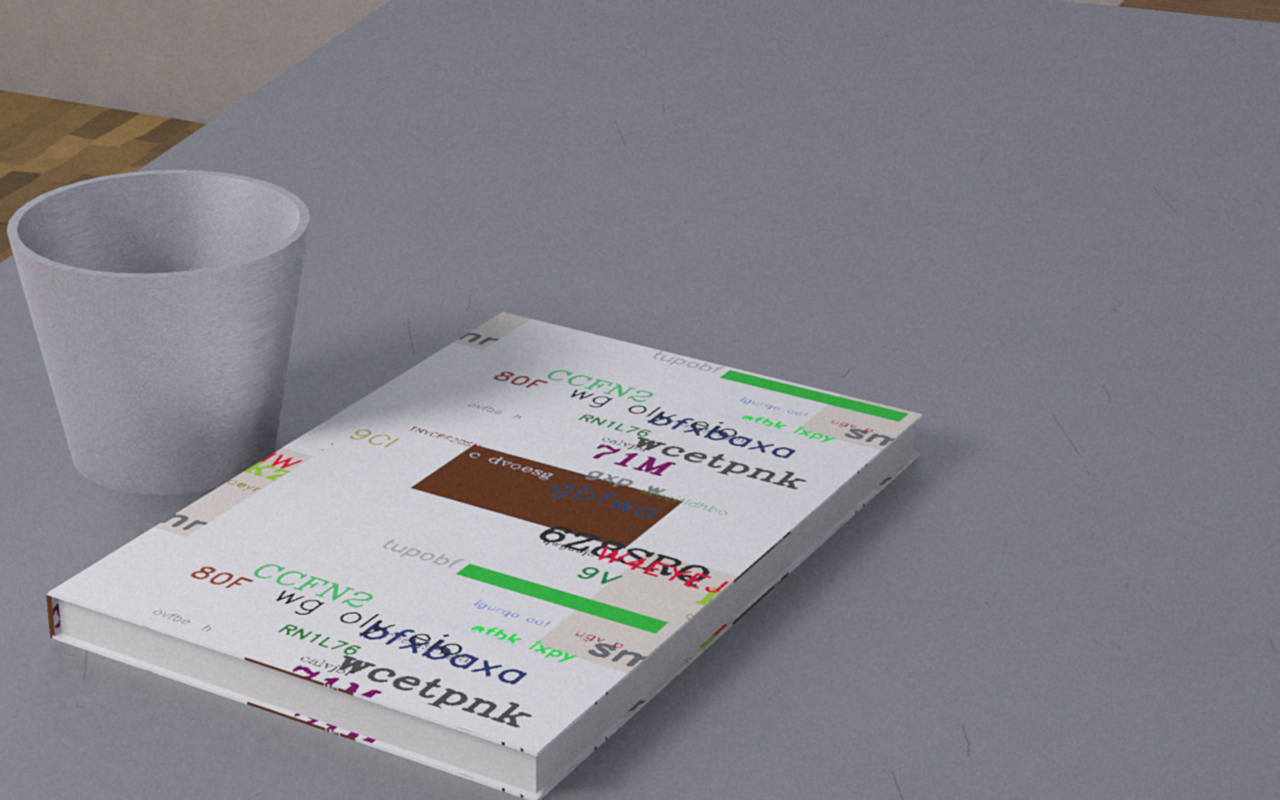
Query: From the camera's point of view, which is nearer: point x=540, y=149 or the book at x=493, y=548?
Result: the book at x=493, y=548
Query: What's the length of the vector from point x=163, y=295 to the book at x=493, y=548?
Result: about 124mm
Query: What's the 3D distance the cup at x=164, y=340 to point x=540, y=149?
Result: about 352mm
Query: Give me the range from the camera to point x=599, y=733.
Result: about 696mm
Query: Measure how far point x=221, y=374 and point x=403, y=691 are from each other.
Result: about 156mm
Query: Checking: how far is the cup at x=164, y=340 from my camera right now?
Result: about 789mm
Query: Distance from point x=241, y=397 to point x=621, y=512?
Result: about 125mm
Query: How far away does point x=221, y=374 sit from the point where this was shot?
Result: about 803mm
